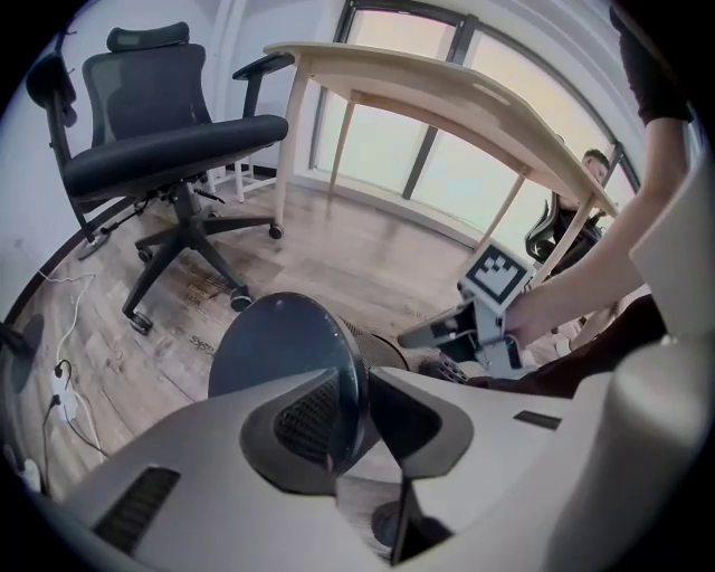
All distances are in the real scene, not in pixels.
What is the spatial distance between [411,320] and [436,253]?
586mm

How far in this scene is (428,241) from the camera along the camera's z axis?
40.72 inches

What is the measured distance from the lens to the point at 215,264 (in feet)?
1.344

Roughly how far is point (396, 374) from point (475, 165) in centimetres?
170.2

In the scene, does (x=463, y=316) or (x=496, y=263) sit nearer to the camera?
(x=496, y=263)

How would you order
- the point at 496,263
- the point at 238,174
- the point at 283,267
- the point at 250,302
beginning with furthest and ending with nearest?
the point at 238,174
the point at 283,267
the point at 250,302
the point at 496,263

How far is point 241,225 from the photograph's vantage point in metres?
0.567

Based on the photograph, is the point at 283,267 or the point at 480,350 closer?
the point at 480,350

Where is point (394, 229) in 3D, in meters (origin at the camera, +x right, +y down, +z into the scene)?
(0.266, -0.367, 1.034)

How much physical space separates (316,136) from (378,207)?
90.9cm

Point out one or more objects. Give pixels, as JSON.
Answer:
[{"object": "pale wooden desk", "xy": [448, 89]}, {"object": "mesh-backed office chair", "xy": [168, 123]}]

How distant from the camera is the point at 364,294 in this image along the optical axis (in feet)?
2.015

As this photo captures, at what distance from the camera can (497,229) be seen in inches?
48.48

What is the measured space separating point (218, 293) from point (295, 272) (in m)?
0.279

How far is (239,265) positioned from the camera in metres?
0.566

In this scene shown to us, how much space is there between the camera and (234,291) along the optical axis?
0.427 m

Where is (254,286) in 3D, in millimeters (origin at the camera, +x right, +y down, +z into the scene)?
(-337, 0, 522)

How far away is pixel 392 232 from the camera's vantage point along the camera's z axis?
0.995 meters
